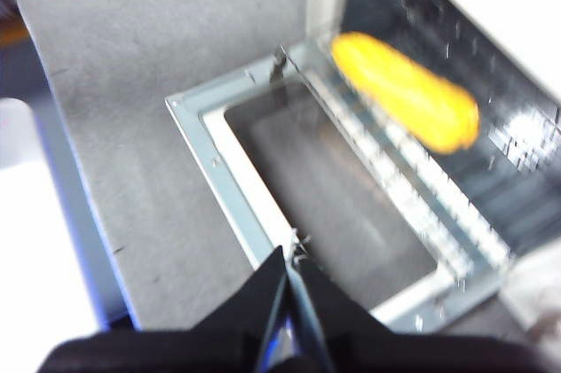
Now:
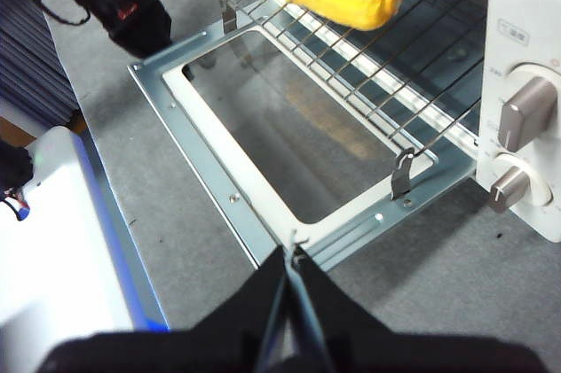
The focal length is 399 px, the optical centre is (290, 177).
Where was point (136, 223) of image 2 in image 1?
[124, 253]
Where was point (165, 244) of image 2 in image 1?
[160, 286]
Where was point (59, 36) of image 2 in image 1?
out of view
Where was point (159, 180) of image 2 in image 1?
[156, 206]
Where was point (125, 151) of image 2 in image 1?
[113, 159]
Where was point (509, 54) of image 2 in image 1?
out of view
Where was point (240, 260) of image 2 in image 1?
hidden
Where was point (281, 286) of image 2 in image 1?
on the gripper
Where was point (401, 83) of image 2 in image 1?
[436, 176]
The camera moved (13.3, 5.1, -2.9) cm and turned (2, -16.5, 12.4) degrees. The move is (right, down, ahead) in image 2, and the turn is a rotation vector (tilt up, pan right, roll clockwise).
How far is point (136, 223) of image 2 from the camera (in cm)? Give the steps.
Match in image 1: (124, 253)
Lens distortion: small
With the camera's turn undone = (124, 253) rotated by (-2, 16.5, -12.4) degrees = (266, 282)
Parallax in x = 266 − 136 = 130 px
Pixels from centre = 266 − 290 = -24 px
Depth = (focal length × move right − pixels from centre × move ahead) ÷ parallax = (399 × 13.3 − (-24) × (-2.9)) ÷ 130 = (5306.7 − 69.6) ÷ 130 = 5237.1 ÷ 130 = 40.3 cm
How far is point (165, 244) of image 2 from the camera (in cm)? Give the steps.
Match in image 1: (160, 286)
Lens distortion: small
With the camera's turn undone = (160, 286) rotated by (-2, 16.5, -12.4) degrees = (304, 309)
Parallax in x = 304 − 165 = 139 px
Pixels from centre = 304 − 290 = 14 px
Depth = (focal length × move right − pixels from centre × move ahead) ÷ parallax = (399 × 13.3 − 14 × (-2.9)) ÷ 139 = (5306.7 − (-40.6)) ÷ 139 = 5347.3 ÷ 139 = 38.5 cm
